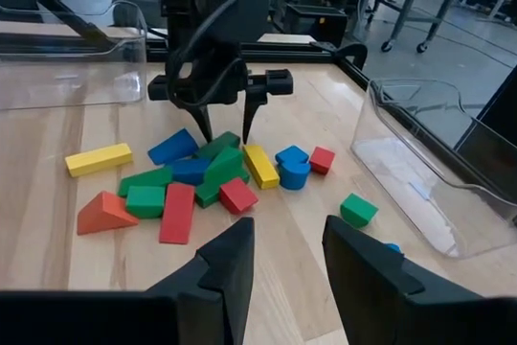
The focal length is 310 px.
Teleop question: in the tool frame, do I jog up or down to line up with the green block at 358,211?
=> Down.
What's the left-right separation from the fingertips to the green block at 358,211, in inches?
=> 4.0 inches right.
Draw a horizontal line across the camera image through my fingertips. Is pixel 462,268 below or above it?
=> Below.
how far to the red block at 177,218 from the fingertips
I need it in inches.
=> 9.7 inches.
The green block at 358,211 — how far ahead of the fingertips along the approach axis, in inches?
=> 9.3 inches.
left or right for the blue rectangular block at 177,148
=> Left.
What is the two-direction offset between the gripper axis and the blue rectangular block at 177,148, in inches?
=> 5.0 inches left / 2.3 inches down.
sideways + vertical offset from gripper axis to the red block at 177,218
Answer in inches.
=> 4.1 inches left / 4.1 inches down.
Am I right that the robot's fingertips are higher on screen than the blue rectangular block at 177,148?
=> No.
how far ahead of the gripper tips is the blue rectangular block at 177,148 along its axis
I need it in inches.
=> 12.0 inches.
